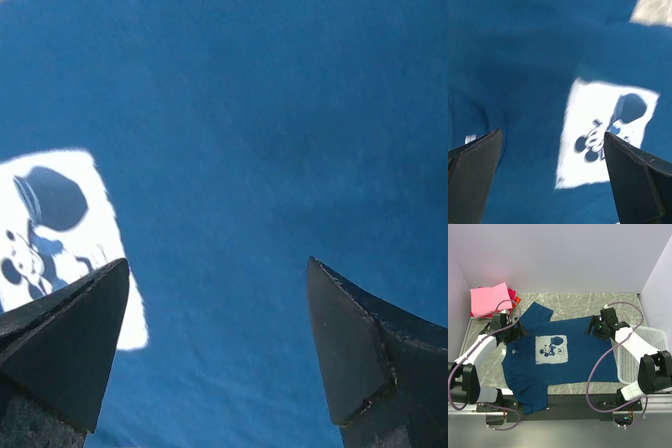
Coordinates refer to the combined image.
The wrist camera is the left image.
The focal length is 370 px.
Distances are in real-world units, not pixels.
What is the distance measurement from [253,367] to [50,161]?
0.227m

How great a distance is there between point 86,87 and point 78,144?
0.043 metres

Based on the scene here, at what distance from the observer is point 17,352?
0.073m

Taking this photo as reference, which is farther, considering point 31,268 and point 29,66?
point 31,268

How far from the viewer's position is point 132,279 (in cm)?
29.8

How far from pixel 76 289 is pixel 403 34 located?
187 mm

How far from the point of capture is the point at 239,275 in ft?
0.840

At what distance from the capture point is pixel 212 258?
261 mm

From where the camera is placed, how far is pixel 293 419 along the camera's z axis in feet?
0.903

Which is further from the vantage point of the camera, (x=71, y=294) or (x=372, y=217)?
(x=372, y=217)

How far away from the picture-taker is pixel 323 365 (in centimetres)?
12.1

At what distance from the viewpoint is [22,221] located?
332 mm

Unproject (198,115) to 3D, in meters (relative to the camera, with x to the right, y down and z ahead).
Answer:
(-0.016, -0.069, 0.233)

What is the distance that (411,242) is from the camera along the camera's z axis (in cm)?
20.5

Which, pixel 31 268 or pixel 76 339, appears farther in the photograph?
pixel 31 268

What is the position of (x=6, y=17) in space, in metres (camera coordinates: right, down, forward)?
(-0.161, -0.153, 0.270)

